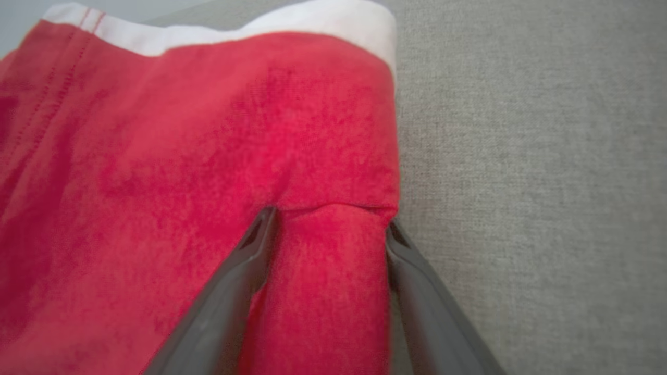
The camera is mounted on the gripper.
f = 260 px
Measured from the camera, the farther of the surface at column 573, row 335 and the surface at column 578, row 55 is the surface at column 578, row 55.
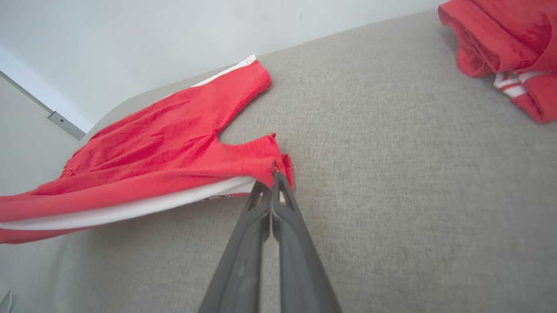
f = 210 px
Measured from the camera, the farther of the surface at column 291, row 227 and the surface at column 356, row 274 is the surface at column 356, row 274.
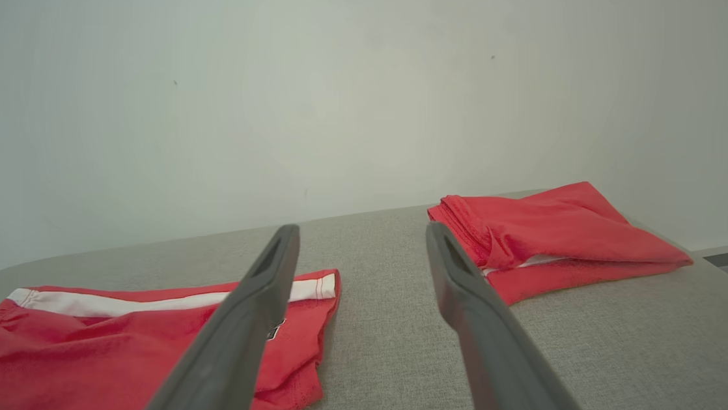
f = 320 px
Measured from the camera, the farther of the surface at column 70, row 176 and the surface at column 144, row 323 is the surface at column 70, row 176.
